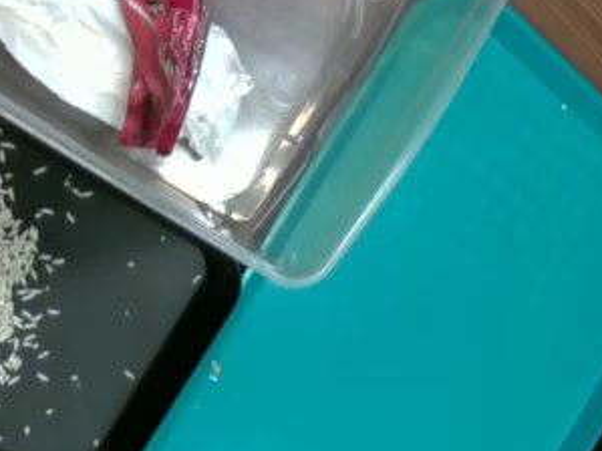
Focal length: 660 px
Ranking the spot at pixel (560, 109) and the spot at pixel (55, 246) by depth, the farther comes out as the spot at pixel (560, 109).
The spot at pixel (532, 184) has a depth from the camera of 17.0 inches.
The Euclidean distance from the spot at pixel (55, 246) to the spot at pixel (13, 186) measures 1.4 inches.
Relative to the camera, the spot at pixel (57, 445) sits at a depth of 14.2 inches.
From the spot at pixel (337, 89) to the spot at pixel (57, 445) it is 10.0 inches.
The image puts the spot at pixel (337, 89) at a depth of 14.9 inches.
